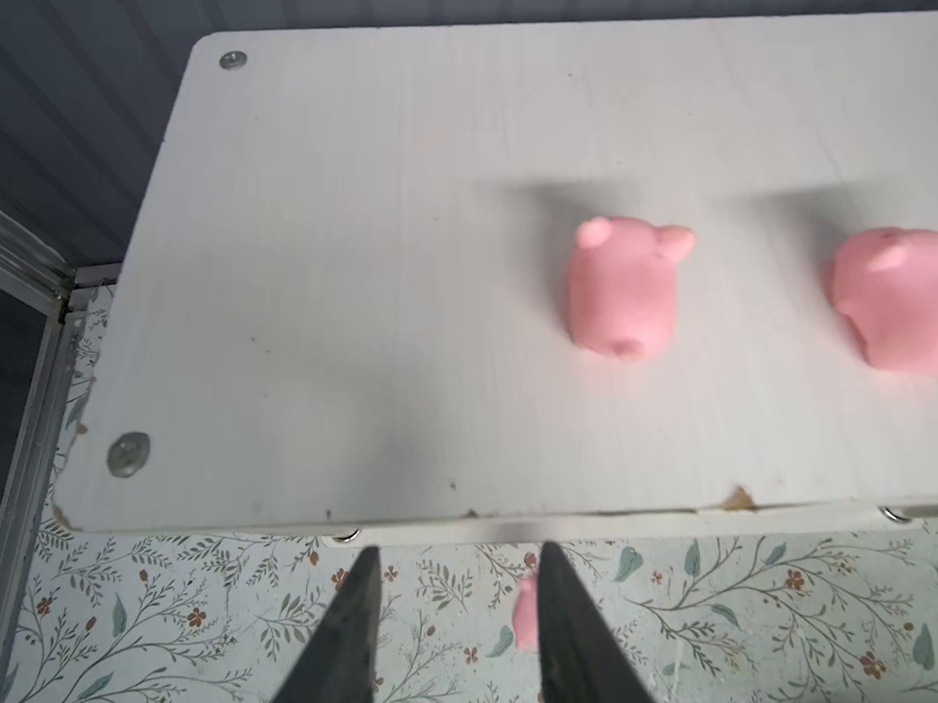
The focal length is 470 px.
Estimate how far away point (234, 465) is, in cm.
13.5
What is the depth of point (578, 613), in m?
0.074
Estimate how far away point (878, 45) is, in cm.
21.0
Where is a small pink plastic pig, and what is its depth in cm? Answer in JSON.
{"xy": [914, 298], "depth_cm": 13.2}
